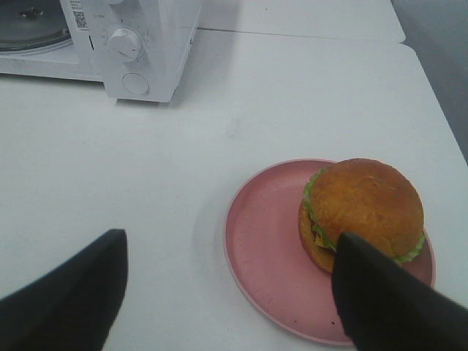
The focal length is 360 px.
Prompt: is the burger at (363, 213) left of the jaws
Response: no

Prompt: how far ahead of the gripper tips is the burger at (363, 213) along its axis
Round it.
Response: That'd be 17 centimeters.

